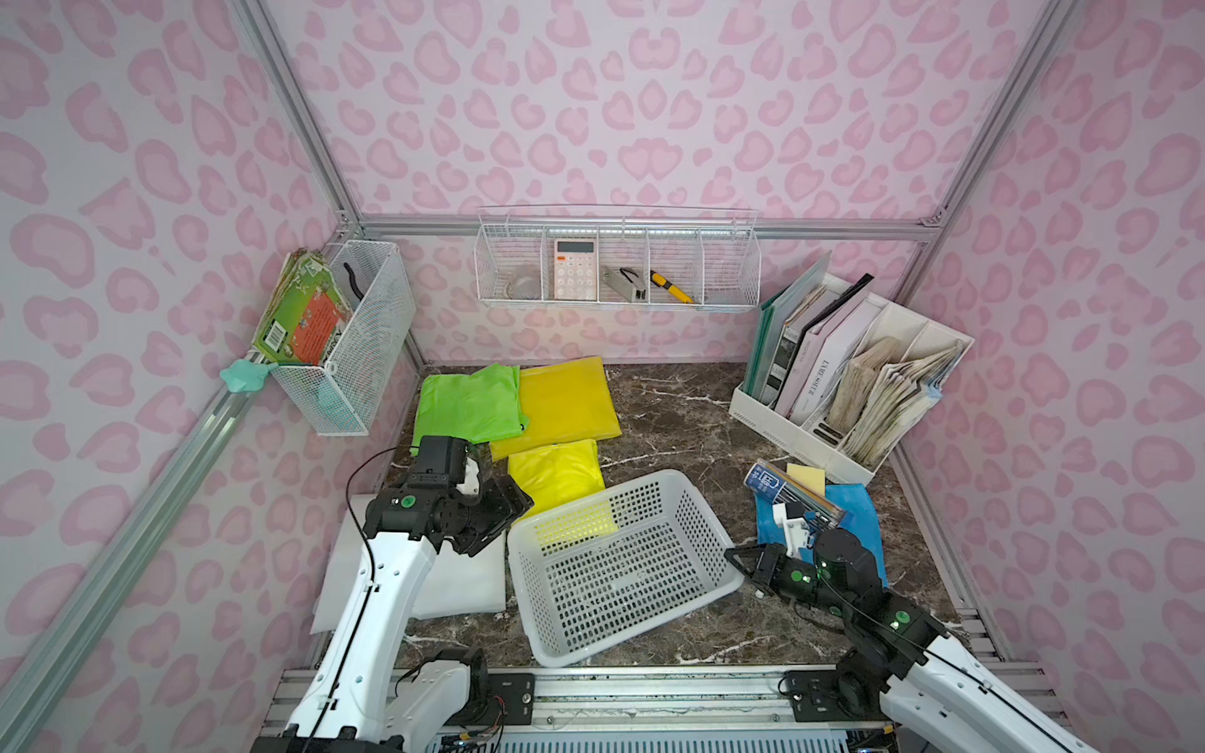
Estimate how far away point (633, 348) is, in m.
1.244
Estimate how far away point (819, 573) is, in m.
0.622
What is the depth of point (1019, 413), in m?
0.816
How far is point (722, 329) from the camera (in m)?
1.198
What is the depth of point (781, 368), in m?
1.009
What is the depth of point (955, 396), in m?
0.956
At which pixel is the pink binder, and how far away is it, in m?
(829, 348), 0.903 m
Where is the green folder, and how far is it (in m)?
(775, 309), 0.882 m
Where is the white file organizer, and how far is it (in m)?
(829, 357), 0.907 m
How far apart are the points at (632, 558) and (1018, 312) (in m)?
0.808
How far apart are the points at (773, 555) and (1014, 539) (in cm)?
49.9
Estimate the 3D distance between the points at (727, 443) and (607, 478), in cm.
28.7
